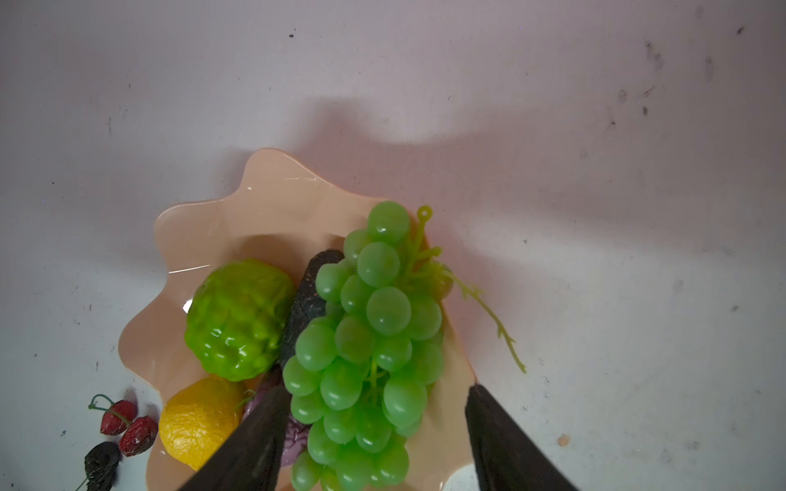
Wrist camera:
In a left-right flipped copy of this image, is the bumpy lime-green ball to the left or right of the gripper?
right
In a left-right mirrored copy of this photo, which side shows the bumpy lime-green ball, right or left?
right
